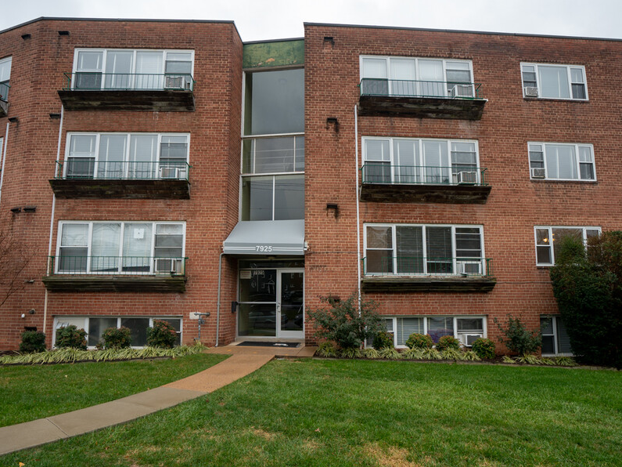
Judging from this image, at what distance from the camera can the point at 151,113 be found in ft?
47.4

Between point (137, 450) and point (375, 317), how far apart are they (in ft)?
27.0

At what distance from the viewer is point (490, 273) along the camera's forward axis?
13.6 m

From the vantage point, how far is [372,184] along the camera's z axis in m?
13.4

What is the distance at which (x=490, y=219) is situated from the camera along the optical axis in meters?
14.0

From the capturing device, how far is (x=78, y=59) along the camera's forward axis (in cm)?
1483

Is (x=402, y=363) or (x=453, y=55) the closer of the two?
(x=402, y=363)

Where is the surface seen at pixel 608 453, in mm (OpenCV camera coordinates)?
(3269, 2419, 4388)

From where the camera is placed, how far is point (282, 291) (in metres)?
14.5

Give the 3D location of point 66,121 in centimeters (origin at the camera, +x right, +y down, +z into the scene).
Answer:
(-858, -389, 1436)

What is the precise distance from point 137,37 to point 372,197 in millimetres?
10136

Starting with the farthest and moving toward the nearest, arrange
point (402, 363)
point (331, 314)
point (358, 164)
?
point (358, 164)
point (331, 314)
point (402, 363)

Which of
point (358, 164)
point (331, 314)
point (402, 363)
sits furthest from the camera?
point (358, 164)

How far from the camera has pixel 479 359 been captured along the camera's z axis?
11.6 meters

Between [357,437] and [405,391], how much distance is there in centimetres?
265

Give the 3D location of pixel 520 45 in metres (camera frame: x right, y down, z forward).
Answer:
(7.71, -6.87, 15.28)

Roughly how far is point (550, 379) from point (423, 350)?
3.58 metres

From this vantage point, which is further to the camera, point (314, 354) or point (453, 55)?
point (453, 55)

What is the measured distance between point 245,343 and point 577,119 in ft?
46.7

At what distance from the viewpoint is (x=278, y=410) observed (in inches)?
221

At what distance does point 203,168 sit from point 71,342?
6.73 m

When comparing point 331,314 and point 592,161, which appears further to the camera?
point 592,161

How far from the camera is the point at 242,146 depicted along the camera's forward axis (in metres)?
15.5
